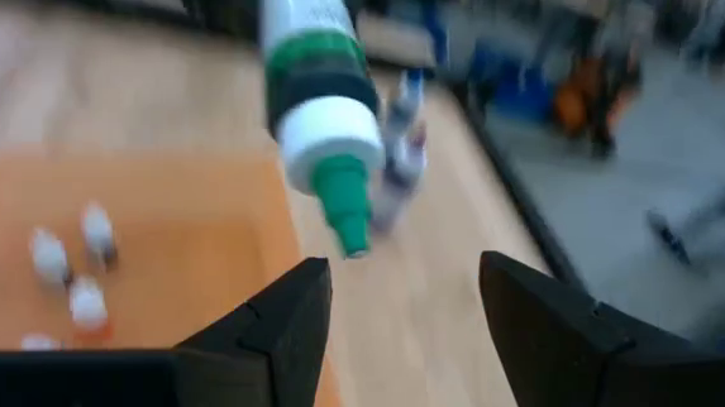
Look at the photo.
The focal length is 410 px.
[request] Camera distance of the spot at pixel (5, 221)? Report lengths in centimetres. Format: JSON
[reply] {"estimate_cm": 28.8}
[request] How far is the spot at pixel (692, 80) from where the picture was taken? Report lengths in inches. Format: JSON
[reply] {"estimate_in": 179.8}
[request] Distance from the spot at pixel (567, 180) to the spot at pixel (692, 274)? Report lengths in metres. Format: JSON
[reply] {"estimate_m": 0.803}
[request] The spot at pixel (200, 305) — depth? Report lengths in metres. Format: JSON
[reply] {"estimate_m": 0.299}
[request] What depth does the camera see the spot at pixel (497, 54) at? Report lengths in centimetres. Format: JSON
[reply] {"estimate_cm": 262.6}
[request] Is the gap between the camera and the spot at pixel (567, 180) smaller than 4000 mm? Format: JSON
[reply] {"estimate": true}
